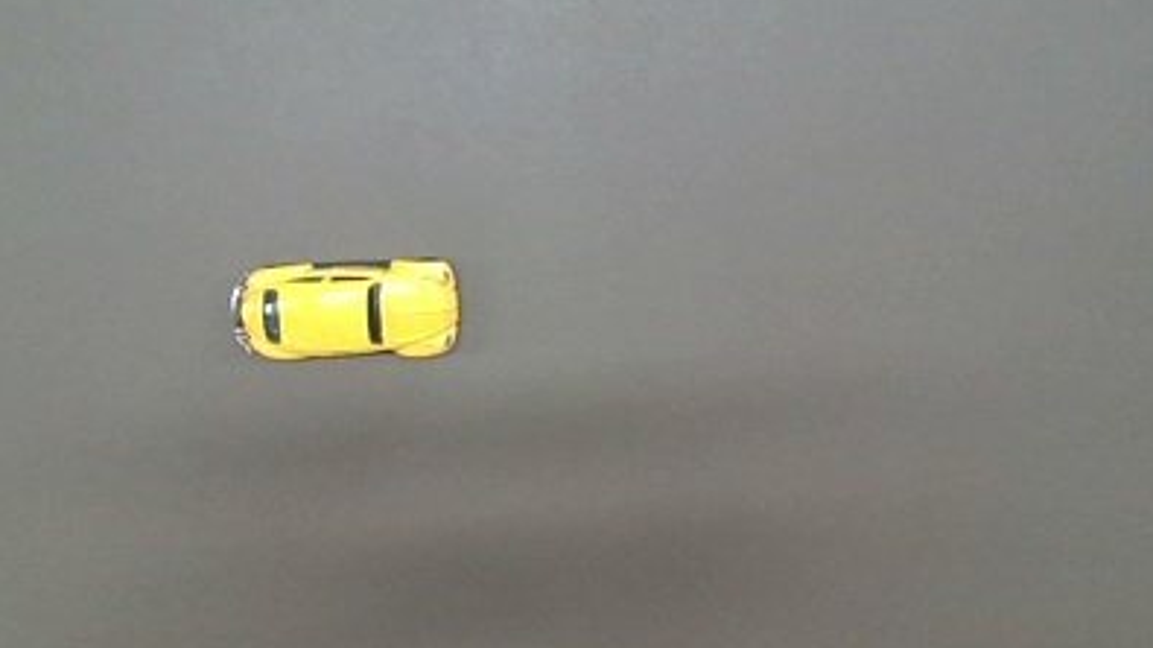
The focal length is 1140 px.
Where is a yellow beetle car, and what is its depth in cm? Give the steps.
Position in the image: (348, 307)
Edges: (234, 312), (459, 307)
Apparent span = √((459 - 234)² + (312 - 307)²) = 225 px
Real span ≈ 10.8 cm
Distance from the camera = focal length × real span / apparent span = 1140 × 10.8 / 225 = 54.7 cm
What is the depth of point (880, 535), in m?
0.584
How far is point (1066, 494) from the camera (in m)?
0.581
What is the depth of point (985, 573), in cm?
58.7
